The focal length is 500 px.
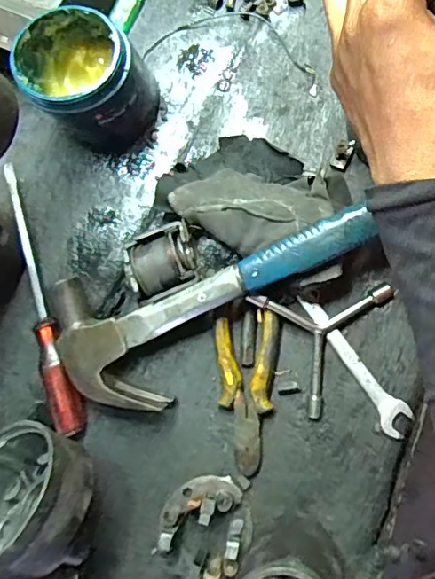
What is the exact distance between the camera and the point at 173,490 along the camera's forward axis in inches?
18.98

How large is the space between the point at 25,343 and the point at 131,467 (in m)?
0.14

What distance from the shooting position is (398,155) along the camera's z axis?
0.23 m

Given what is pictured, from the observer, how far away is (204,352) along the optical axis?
0.49 m

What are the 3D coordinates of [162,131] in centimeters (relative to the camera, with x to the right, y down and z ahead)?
(-5.1, -15.8, 49.2)

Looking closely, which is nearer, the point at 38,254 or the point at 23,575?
the point at 23,575

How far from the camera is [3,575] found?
1.299ft

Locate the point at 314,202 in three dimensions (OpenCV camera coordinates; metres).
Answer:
(0.089, -0.079, 0.438)

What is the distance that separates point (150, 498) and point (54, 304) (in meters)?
0.18

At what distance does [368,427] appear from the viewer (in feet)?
1.50

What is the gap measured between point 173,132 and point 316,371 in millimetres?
258

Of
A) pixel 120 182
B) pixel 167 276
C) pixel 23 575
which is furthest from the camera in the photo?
pixel 120 182

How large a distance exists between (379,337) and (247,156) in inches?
8.07

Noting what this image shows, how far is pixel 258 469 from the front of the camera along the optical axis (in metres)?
0.47

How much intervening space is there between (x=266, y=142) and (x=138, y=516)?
32.7cm

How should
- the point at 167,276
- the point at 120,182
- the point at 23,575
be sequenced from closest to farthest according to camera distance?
1. the point at 23,575
2. the point at 167,276
3. the point at 120,182

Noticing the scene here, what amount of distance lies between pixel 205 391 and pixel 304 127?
0.840ft

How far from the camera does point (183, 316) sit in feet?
1.47

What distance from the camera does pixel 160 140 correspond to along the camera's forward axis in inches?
19.38

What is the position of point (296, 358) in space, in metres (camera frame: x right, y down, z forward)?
(0.076, 0.054, 0.473)

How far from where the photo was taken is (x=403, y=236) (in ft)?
0.79

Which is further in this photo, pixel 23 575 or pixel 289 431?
pixel 289 431
